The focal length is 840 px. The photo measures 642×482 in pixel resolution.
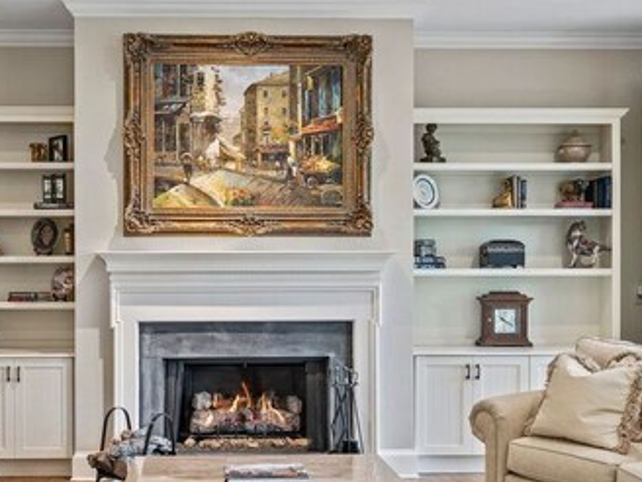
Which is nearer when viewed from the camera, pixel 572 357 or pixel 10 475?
pixel 572 357

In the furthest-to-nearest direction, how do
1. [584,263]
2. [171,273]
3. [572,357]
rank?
[584,263]
[171,273]
[572,357]

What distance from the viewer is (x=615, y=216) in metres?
5.69

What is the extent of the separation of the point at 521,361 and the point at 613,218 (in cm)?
115

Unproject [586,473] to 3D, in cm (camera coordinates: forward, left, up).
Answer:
(352, -107, -94)

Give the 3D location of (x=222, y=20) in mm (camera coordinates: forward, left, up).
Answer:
(5065, 601, 1331)

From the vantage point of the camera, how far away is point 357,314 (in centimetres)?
509

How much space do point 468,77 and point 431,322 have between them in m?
1.68

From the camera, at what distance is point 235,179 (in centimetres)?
507

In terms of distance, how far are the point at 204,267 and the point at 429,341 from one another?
5.69 feet

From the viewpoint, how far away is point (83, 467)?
489 cm

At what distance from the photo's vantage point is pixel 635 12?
5488 millimetres

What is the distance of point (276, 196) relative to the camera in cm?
509

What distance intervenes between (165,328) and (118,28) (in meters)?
1.82

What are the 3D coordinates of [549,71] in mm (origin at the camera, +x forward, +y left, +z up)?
(5913, -1537, 1149)

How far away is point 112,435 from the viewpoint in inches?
193

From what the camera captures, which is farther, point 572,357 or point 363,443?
point 363,443

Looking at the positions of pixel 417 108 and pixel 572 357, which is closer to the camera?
pixel 572 357

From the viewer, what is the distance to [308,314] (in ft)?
16.5

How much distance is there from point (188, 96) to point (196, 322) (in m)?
1.36

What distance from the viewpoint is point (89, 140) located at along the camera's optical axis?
16.2ft

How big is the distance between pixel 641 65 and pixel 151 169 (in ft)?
11.3

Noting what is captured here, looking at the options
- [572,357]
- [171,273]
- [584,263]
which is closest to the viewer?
[572,357]
